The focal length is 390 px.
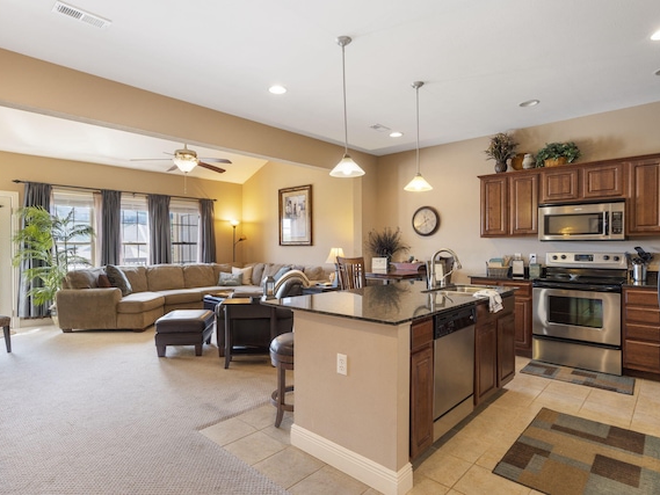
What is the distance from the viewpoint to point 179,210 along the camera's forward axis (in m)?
7.93

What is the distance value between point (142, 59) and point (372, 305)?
2.63 m

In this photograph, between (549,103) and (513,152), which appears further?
(513,152)

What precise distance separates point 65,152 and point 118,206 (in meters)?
1.20

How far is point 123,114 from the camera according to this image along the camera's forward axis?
3.49m

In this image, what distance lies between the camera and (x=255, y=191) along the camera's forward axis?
866cm

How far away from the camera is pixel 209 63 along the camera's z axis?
3107 mm

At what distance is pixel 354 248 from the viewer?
634cm

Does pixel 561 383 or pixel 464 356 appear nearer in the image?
pixel 464 356

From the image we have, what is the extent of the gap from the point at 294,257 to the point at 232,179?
243 cm

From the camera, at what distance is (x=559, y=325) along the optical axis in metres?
4.27

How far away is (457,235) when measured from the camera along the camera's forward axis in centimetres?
561

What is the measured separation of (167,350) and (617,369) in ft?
16.5

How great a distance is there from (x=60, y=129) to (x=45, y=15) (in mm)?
3736

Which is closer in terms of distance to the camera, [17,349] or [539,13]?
[539,13]

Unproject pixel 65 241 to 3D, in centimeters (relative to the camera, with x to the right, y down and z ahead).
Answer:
(-439, -10, 627)

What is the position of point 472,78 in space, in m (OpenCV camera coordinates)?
(1.28, -1.52, 3.50)

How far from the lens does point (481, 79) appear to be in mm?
3530

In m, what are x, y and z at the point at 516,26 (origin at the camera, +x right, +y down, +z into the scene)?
(1.27, -1.51, 2.67)

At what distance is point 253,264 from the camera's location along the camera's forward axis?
838cm

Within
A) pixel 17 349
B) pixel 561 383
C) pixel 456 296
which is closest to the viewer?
pixel 456 296

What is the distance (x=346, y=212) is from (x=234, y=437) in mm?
4677

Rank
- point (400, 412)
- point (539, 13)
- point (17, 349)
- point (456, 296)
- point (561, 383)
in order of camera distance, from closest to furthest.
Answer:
1. point (400, 412)
2. point (539, 13)
3. point (456, 296)
4. point (561, 383)
5. point (17, 349)
